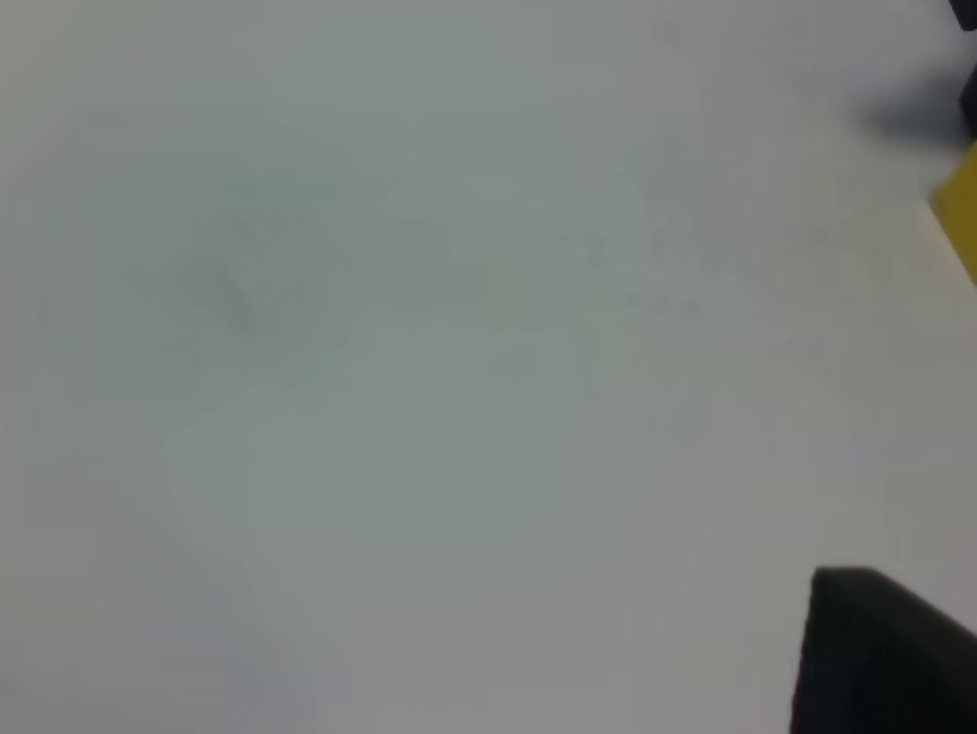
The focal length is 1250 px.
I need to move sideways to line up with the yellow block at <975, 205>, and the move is 209 mm to the right.
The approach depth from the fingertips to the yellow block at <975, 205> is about 311 mm.
